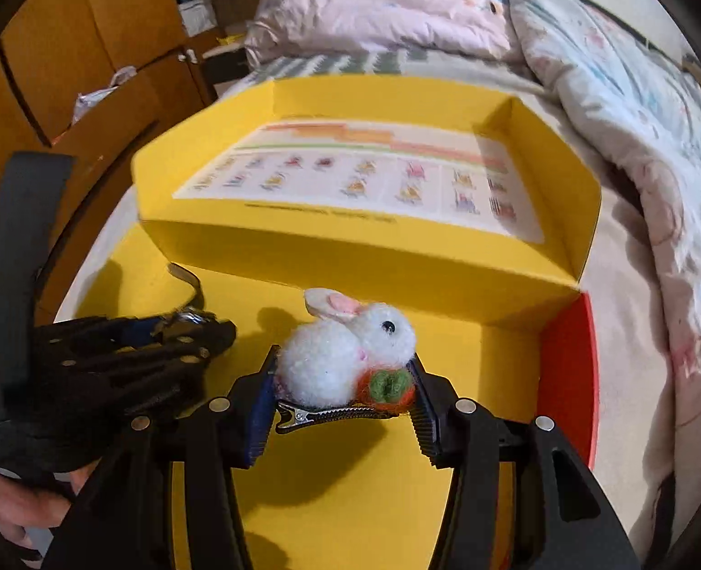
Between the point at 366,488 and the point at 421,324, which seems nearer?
the point at 366,488

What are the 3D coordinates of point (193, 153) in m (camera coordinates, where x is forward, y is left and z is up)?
(0.220, 0.152, 0.128)

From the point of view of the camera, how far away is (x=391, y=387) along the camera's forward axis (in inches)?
3.20

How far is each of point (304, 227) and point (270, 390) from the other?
0.09m

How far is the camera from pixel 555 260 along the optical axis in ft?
0.42

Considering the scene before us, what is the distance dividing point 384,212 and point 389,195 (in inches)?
0.75

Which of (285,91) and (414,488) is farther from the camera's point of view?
(285,91)

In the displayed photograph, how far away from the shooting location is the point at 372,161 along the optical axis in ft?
0.66

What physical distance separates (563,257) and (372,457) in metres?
0.15

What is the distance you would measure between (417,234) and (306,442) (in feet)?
0.41

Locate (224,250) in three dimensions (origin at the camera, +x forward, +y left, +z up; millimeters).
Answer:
(181, 87, 24)

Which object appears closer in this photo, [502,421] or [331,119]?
[502,421]

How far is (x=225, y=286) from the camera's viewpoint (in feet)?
0.66

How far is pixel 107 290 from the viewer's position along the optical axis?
166mm

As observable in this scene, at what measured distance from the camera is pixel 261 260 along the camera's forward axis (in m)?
0.18

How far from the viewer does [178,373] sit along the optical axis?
0.408 ft

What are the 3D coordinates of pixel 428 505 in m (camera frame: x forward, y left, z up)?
(0.108, -0.041, -0.113)

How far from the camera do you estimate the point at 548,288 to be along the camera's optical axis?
0.404 feet

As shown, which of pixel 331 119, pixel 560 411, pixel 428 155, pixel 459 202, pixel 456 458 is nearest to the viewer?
pixel 456 458

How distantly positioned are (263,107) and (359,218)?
0.28 m

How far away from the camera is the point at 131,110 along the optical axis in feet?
1.96

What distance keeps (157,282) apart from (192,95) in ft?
4.56

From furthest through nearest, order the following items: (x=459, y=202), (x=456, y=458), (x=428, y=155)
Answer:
(x=428, y=155), (x=459, y=202), (x=456, y=458)
